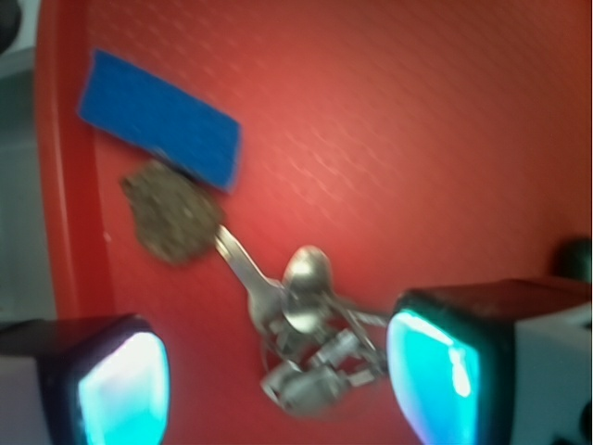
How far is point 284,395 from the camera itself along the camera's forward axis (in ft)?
0.42

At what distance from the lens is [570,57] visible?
136 millimetres

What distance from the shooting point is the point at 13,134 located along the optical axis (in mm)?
133

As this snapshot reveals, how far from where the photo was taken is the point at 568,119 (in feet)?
0.45

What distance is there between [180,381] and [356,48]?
6.52 inches

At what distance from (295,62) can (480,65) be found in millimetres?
87

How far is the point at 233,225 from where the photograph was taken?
0.13 meters

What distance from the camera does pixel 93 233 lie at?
12.4 centimetres

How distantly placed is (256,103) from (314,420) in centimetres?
14.2

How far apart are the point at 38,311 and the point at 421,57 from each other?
0.21 metres

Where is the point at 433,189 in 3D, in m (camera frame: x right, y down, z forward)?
(0.067, -0.017, 0.133)

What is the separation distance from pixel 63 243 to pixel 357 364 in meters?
0.13

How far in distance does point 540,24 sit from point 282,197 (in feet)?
0.53

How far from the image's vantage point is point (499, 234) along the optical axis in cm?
13.4

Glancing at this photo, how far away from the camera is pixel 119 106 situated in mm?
110

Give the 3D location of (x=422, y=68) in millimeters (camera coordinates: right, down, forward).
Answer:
(63, -71, 133)

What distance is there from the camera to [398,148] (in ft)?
0.43

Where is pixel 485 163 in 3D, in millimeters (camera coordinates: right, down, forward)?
(93, -29, 134)
